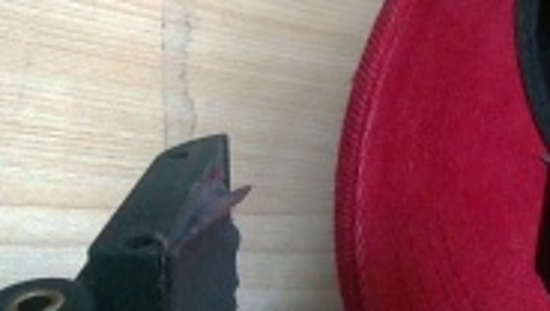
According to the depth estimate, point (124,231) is 3.0 inches from the camera.
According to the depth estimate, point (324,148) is 7.4 inches from the camera.
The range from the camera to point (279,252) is 6.4 inches.
